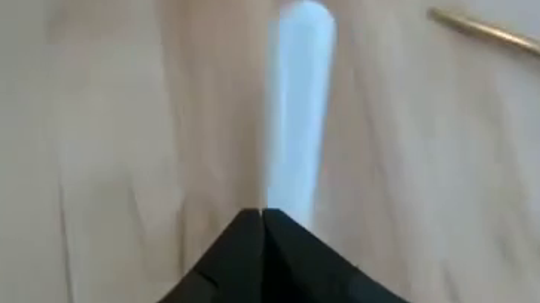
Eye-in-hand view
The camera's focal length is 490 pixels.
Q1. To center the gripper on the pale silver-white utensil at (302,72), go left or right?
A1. right

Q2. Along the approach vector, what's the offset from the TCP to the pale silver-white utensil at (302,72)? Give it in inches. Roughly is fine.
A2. roughly 4 in

